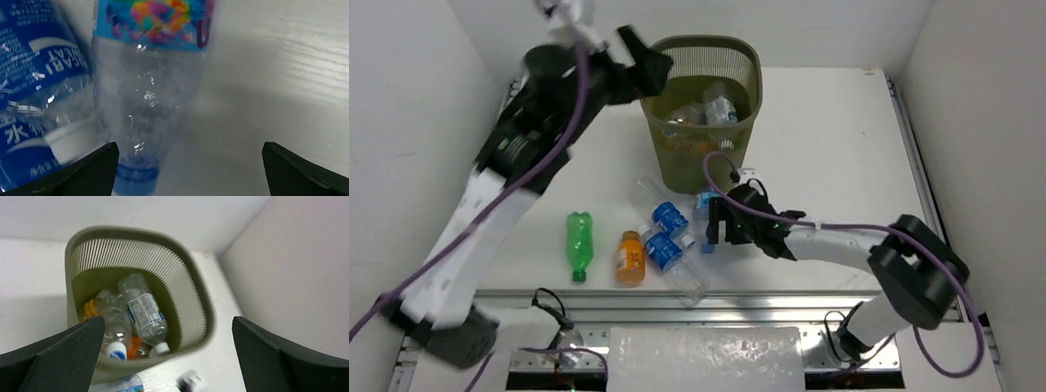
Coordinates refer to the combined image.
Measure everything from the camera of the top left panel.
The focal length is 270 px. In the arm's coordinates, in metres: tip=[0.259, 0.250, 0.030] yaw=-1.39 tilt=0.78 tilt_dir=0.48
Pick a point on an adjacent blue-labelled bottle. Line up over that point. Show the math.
Adjacent blue-labelled bottle: at (16, 93)
Where the gripper would land: (203, 134)
Offset right in the picture ≈ -0.102 m
Offset up in the picture ≈ 0.031 m
Picture right, in the arm's axes = (cos(yaw), sin(yaw)) = (cos(-1.39), sin(-1.39)) = (0.180, -0.984)
Picture up, in the arm's axes = (-sin(yaw), cos(yaw)) = (0.984, 0.180)
Move = offset right × picture right + offset up × picture up = -0.102 × (0.180, -0.984) + 0.031 × (0.984, 0.180) = (0.012, 0.106) m
New position = tip + move = (0.259, 0.250) + (0.012, 0.106) = (0.271, 0.356) m
Distance to move = √(0.012² + 0.106²) = 0.107 m
Lined up before moving (within 0.02 m)? 0.107 ≥ 0.02, so no
